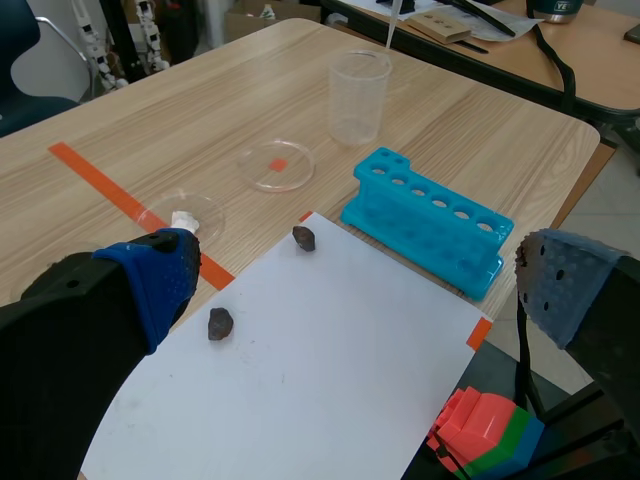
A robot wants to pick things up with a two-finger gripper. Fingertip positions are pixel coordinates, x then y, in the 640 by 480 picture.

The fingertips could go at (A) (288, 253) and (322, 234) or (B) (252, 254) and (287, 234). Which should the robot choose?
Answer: A

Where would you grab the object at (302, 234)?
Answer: [[283, 241], [324, 242]]

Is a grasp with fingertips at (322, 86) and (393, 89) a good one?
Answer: Yes

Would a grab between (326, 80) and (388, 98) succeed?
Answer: Yes

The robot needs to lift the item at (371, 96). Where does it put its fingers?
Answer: [[322, 83], [394, 91]]

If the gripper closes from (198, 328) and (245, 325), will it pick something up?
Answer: Yes

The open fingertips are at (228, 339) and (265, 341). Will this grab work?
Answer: No

